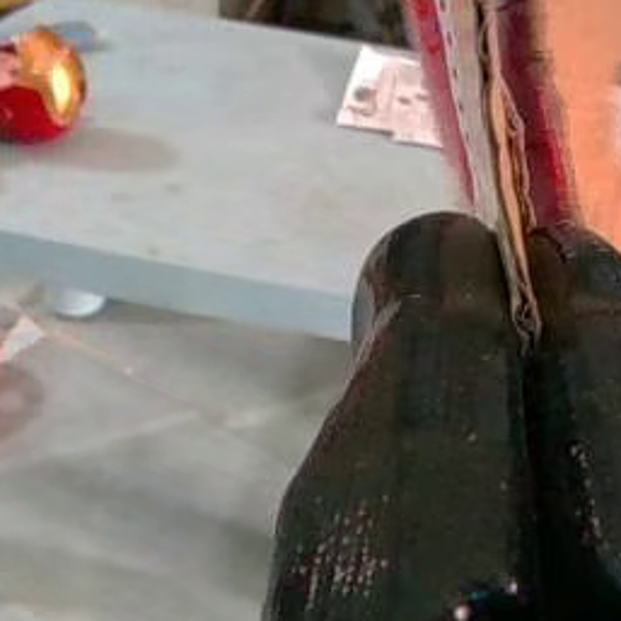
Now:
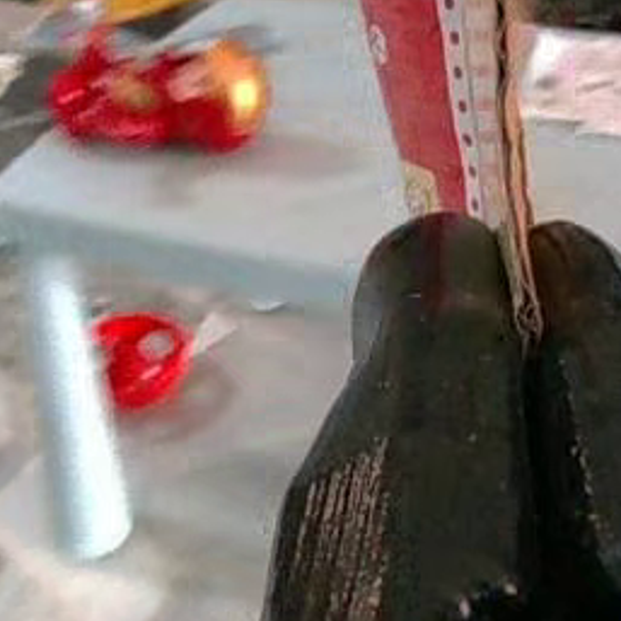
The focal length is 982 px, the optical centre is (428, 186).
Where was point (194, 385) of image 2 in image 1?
[0, 391]
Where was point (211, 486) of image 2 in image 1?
[12, 492]
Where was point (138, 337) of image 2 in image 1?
out of view
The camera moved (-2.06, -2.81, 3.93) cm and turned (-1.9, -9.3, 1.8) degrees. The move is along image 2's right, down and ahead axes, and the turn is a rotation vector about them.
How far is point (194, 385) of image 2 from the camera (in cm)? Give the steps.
In image 1: (0, 391)
Lens distortion: small
Without the rotation = (0, 391) rotated by (1.9, 9.3, -1.8) degrees = (186, 357)
Parallax in y = 357 − 385 = -28 px
Pixels from centre = 357 − 186 = 171 px
Depth = (focal length × move down − pixels from centre × move ahead) / parallax = (982 × (-2.81) − 171 × 3.93) / (-28) = (-2759.42 − 672.03) / (-28) = -3431.45 / (-28) = 122.6 cm
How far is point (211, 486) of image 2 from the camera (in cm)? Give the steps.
In image 1: (12, 492)
Lens distortion: small
Without the rotation = (12, 492) rotated by (1.9, 9.3, -1.8) degrees = (201, 452)
Parallax in y = 452 − 486 = -34 px
Pixels from centre = 452 − 186 = 266 px
Depth = (focal length × move down − pixels from centre × move ahead) / parallax = (982 × (-2.81) − 266 × 3.93) / (-34) = (-2759.42 − 1045.38) / (-34) = -3804.8 / (-34) = 111.9 cm
